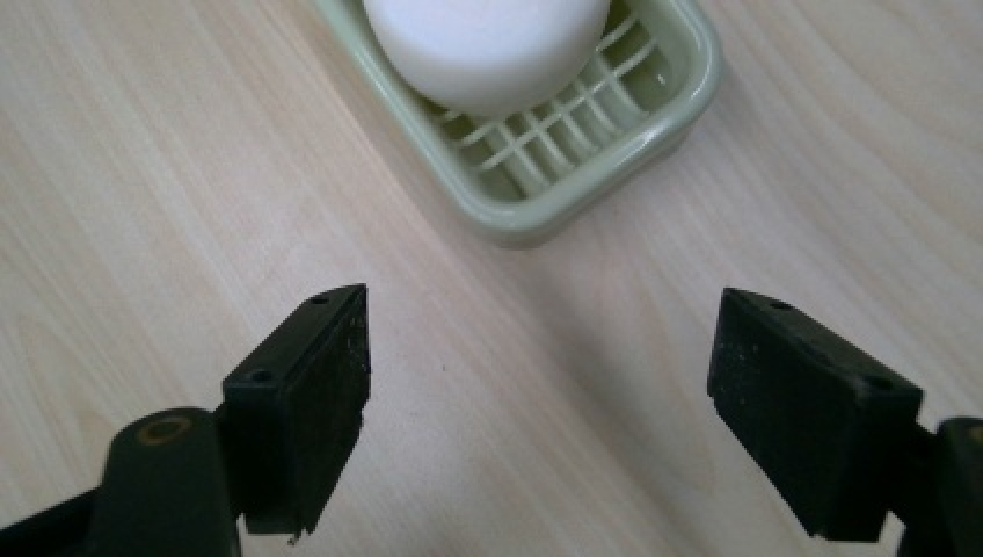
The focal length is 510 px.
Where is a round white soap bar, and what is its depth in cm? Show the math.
Location: (490, 54)
Endpoints: (388, 58), (587, 58)
Size in pixels = 587 - 388 = 199 px
Physical size ≈ 5.1 cm
Depth = focal length × physical size / size in pixels = 510 × 5.1 / 199 = 13.1 cm
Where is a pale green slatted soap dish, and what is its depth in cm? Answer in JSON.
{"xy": [522, 168], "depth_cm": 16.0}
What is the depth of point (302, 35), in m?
0.180
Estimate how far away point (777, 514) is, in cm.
16.2
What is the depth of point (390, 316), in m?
0.174
